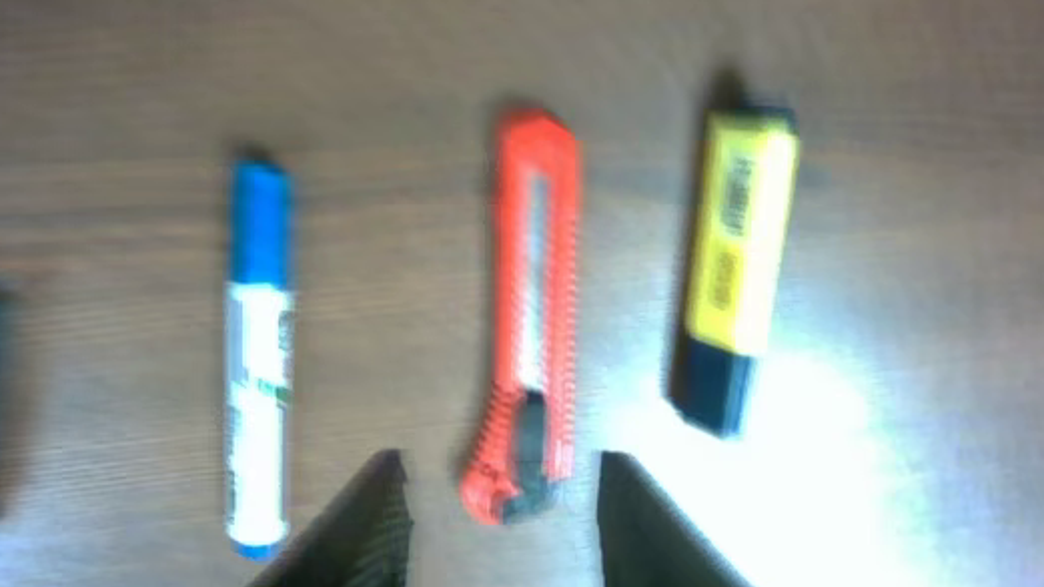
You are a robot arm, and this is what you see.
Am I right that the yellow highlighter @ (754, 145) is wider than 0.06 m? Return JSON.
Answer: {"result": false}
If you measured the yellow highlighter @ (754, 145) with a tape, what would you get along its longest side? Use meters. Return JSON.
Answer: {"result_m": 0.112}
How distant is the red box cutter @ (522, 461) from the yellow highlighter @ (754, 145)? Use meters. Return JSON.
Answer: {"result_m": 0.135}
